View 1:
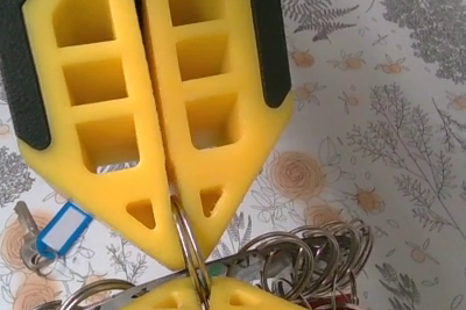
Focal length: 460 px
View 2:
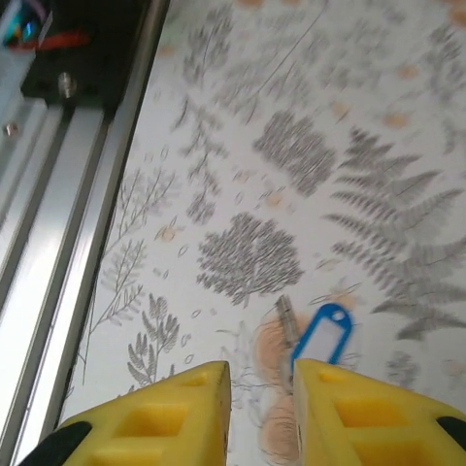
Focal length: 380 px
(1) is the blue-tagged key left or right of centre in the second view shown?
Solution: right
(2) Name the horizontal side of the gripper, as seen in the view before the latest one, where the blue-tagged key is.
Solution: left
